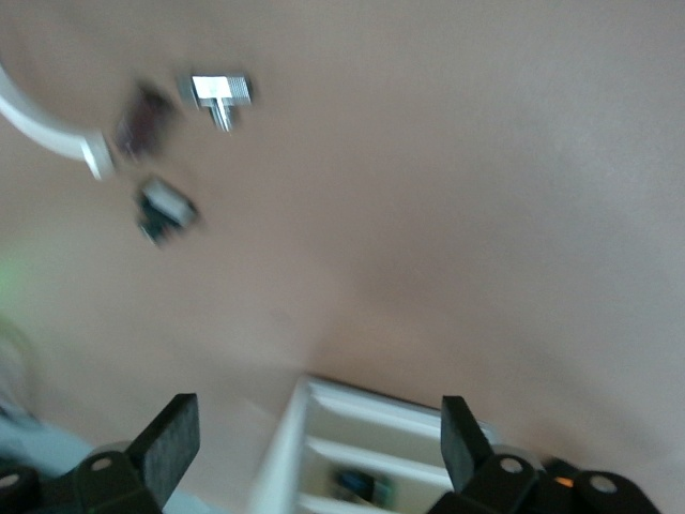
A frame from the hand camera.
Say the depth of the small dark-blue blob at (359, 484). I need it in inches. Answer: 20.3 inches.
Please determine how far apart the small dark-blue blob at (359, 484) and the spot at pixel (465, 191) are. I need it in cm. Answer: 37.8 centimeters.
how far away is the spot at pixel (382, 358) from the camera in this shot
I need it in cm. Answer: 53.1 centimeters.
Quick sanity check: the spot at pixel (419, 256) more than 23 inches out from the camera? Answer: No.
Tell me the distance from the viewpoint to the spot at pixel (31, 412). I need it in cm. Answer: 66.5 centimeters.
